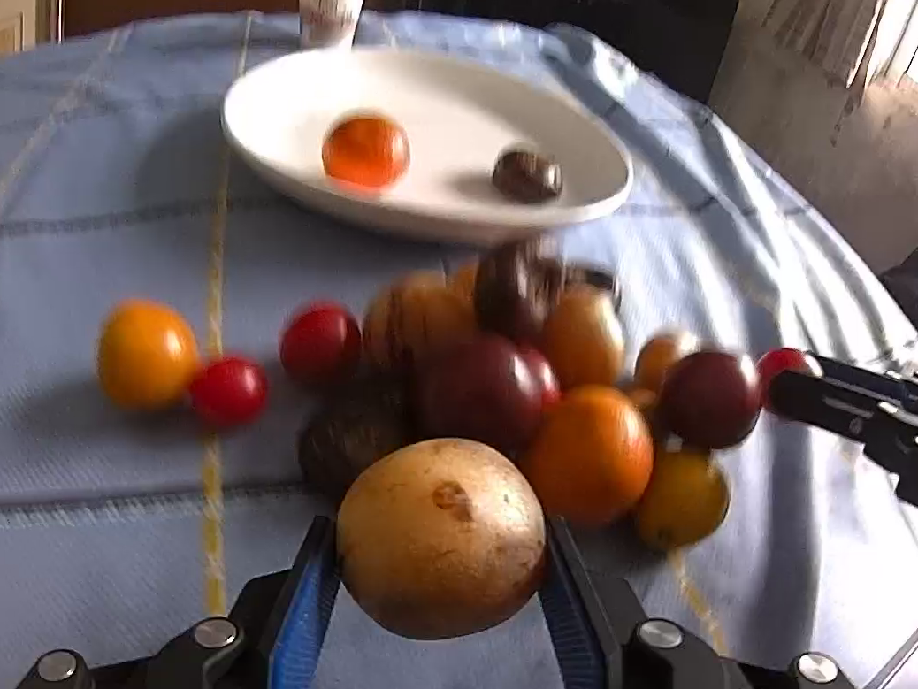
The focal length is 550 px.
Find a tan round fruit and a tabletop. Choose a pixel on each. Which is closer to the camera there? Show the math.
Tan round fruit: pixel (440, 539), depth ≈ 9.8 cm
Tabletop: pixel (2, 256), depth ≈ 21.2 cm
Comparison: 9.8 < 21.2
Closer: tan round fruit
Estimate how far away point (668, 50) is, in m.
1.251
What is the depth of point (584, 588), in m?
0.086
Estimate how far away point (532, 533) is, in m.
0.106
